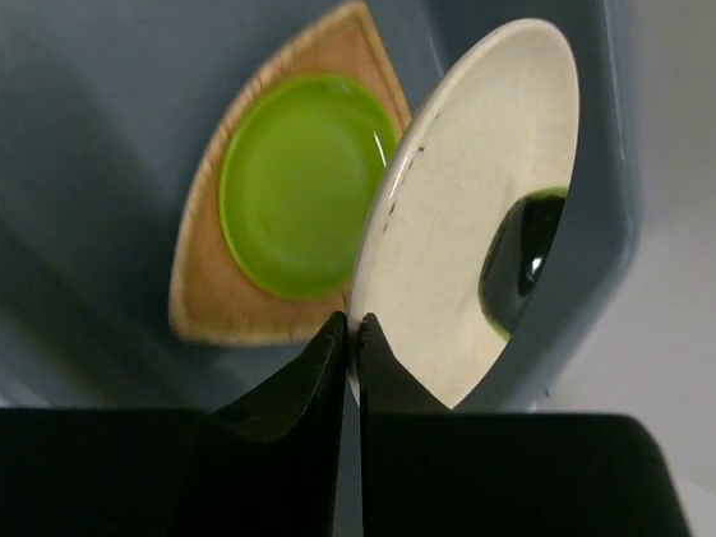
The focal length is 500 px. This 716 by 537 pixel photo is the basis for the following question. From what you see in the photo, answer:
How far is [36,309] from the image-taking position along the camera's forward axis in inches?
8.35

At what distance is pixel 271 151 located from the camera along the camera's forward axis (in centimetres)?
31.4

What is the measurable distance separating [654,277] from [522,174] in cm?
29.2

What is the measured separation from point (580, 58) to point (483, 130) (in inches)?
7.77

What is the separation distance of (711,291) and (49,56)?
47.4 centimetres

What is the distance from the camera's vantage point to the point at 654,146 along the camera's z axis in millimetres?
347

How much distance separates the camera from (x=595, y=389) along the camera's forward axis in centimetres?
60.1

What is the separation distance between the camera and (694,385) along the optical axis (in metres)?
0.466

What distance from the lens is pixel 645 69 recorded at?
0.317 metres

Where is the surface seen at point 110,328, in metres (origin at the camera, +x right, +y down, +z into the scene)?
(-0.143, 0.035, 0.293)

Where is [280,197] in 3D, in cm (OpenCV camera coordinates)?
(-5.1, -4.7, 32.9)

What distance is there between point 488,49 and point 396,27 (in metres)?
0.260

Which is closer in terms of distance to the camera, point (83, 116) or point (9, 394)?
point (9, 394)

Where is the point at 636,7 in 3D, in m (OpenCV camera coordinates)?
(0.171, -0.161, 0.297)

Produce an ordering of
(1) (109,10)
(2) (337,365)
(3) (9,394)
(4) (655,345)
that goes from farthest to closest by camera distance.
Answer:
(4) (655,345) > (1) (109,10) > (3) (9,394) > (2) (337,365)

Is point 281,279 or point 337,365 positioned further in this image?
point 281,279

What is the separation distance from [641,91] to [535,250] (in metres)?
0.188

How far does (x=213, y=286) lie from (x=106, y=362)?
0.227 ft

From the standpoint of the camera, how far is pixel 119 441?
3.3cm

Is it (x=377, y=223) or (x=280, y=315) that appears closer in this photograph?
(x=377, y=223)

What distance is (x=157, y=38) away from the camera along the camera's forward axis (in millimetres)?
281

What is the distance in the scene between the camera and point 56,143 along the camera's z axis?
0.265 metres

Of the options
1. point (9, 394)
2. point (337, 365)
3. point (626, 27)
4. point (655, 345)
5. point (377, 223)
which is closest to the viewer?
point (337, 365)
